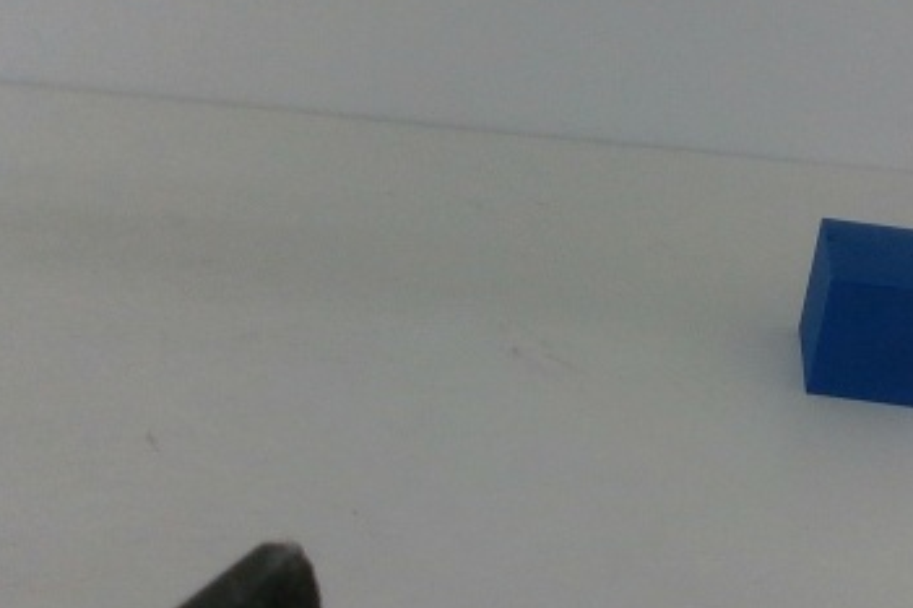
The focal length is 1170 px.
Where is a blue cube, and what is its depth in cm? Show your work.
Location: (883, 310)
Endpoints: (873, 400), (895, 227)
Size in the image = √((895 − 873)² + (400 − 227)²) = 174 px
Physical size ≈ 6.9 cm
Distance = focal length × physical size ÷ size in the image = 1170 × 6.9 ÷ 174 = 46.4 cm
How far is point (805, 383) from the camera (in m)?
0.462
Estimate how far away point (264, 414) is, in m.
0.402
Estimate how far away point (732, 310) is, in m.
0.505
